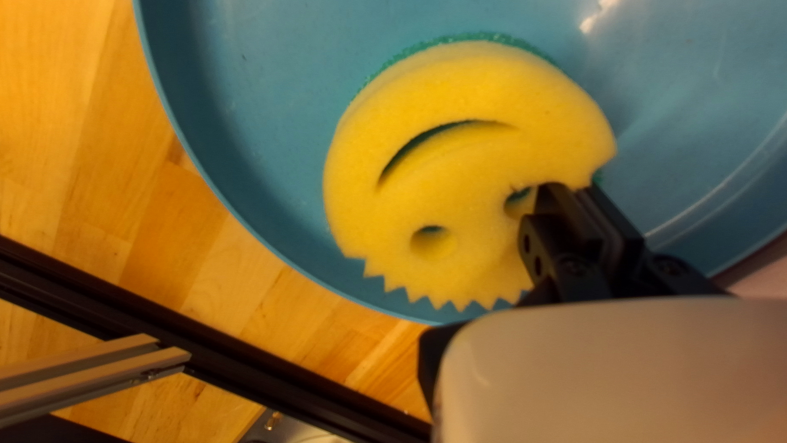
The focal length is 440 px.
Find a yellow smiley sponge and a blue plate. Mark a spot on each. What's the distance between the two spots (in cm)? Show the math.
Yellow smiley sponge: at (454, 173), depth ≈ 14.2 cm
Blue plate: at (259, 92), depth ≈ 17.2 cm
Gap in the image plane ≈ 8.1 cm
Depth gap = 17.2 - 14.2 = 3.0 cm
Total distance = sqrt(gap in the image plane^2 + depth gap^2) = sqrt(8.1^2 + 3.0^2) = 8.6 cm
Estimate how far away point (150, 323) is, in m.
0.234
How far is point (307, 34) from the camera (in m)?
0.160
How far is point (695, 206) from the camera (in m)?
0.187
